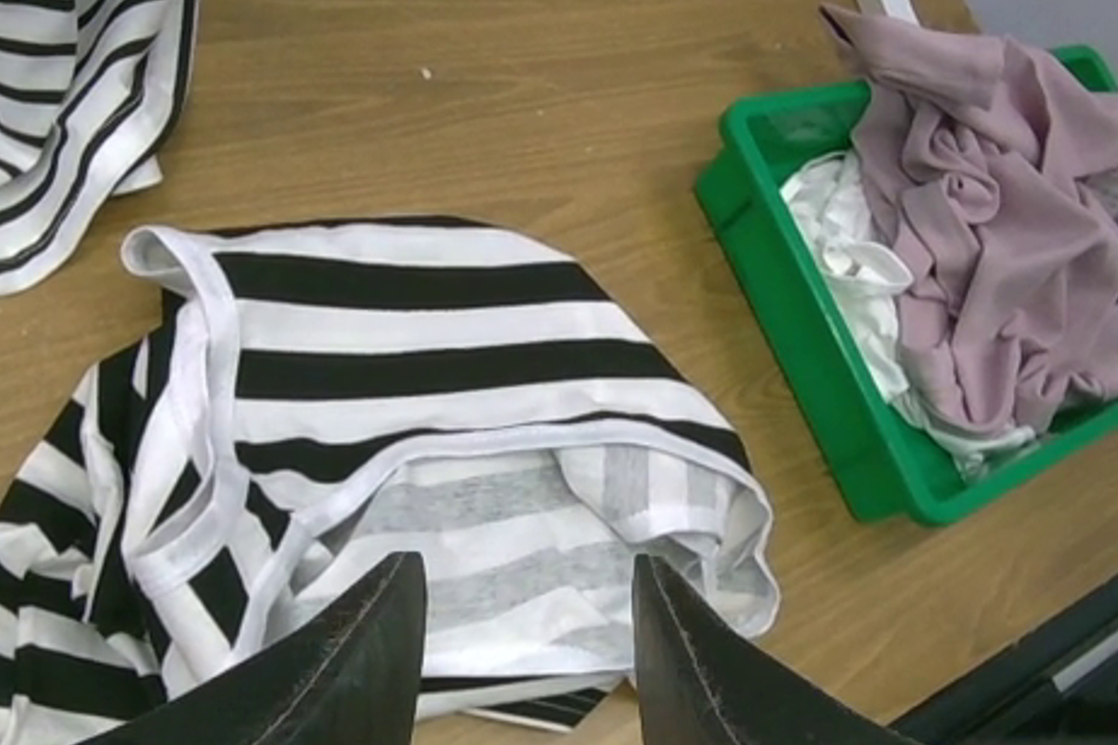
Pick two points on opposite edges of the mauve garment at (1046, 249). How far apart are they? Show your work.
Real span ≈ 21.9 cm
Edges: (999, 40), (1080, 399)
Span in the image = √((1080 - 999)² + (399 - 40)²) = 368 px
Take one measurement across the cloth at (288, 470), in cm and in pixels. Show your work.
Real span ≈ 29.4 cm
Edges: (4, 503), (725, 421)
Span in the image = √((725 - 4)² + (503 - 421)²) = 726 px
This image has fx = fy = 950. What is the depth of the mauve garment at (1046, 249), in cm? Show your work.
Depth = focal length × real span / span in the image = 950 × 21.9 / 368 = 56.5 cm
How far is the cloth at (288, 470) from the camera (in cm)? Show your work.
Depth = focal length × real span / span in the image = 950 × 29.4 / 726 = 38.5 cm
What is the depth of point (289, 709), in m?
0.085
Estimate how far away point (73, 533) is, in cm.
35.0
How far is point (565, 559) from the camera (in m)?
0.393
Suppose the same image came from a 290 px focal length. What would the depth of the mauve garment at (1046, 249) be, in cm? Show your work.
Depth = focal length × real span / span in the image = 290 × 21.9 / 368 = 17.3 cm
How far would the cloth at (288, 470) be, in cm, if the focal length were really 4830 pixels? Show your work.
Depth = focal length × real span / span in the image = 4830 × 29.4 / 726 = 195.6 cm
